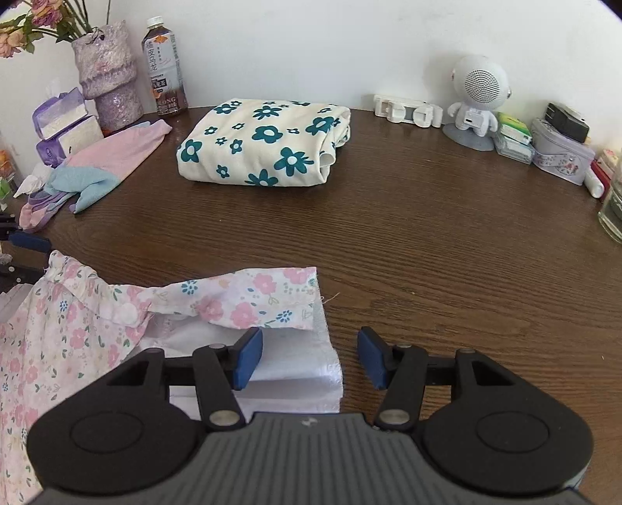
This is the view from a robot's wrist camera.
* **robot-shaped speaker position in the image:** (478, 97)
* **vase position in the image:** (109, 74)
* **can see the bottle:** YES
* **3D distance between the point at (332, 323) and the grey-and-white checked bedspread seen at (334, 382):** not in view
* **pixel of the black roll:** not in this picture
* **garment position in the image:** (252, 295)
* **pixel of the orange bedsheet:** not found
